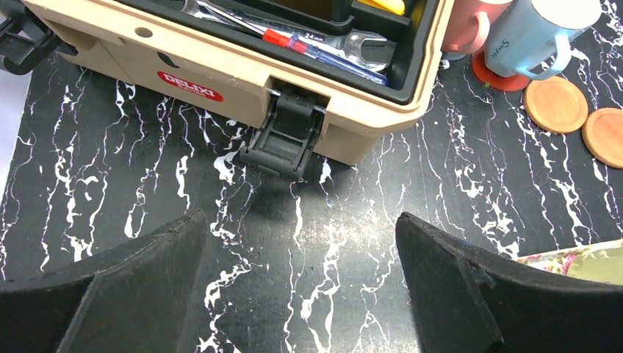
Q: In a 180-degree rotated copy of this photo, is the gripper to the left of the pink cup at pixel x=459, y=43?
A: no
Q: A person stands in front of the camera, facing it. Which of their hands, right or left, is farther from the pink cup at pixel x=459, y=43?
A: right
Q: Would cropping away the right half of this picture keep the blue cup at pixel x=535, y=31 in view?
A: no
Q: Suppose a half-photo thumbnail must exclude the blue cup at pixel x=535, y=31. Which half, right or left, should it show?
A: left
